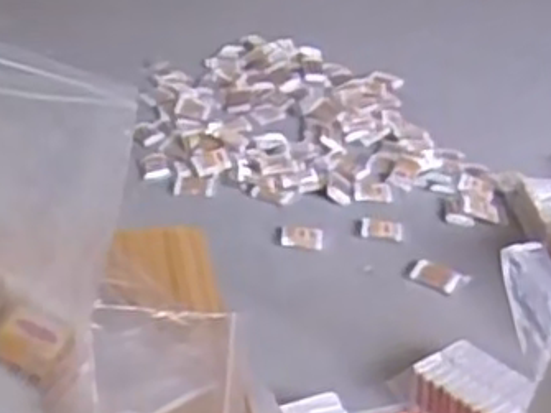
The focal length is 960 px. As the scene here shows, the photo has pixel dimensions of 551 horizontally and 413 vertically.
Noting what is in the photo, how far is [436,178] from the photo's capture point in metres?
2.099

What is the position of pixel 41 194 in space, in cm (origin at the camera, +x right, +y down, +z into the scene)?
(-14.2, -0.7, 57.9)

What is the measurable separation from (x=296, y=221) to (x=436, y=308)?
1.213 feet

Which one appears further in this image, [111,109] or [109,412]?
[109,412]

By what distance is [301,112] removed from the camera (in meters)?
2.372

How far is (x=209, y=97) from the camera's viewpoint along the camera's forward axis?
241.4 cm

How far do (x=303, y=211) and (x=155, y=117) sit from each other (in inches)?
21.20

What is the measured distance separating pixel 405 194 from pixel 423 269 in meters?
0.256

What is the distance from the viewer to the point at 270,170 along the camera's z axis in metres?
2.084

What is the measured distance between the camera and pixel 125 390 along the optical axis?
0.657 metres

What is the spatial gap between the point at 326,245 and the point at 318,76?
2.696 ft

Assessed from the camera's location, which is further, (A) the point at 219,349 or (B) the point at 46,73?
(A) the point at 219,349

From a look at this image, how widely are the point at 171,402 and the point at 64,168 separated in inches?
7.38

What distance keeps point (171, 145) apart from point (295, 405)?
3.133 feet

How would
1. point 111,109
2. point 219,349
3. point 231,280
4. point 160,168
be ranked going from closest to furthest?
point 111,109
point 219,349
point 231,280
point 160,168

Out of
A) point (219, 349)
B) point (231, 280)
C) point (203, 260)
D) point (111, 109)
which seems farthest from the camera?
point (231, 280)

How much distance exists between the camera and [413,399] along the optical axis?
1.457m

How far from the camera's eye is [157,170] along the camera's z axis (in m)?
2.074

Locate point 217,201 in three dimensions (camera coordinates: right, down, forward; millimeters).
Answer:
(-119, -11, 1971)

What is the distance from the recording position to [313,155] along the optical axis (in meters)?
2.144

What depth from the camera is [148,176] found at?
205.7 cm

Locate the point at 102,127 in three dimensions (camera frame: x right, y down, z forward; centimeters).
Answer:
(-9.9, -4.5, 54.3)

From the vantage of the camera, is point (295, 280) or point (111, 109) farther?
point (295, 280)
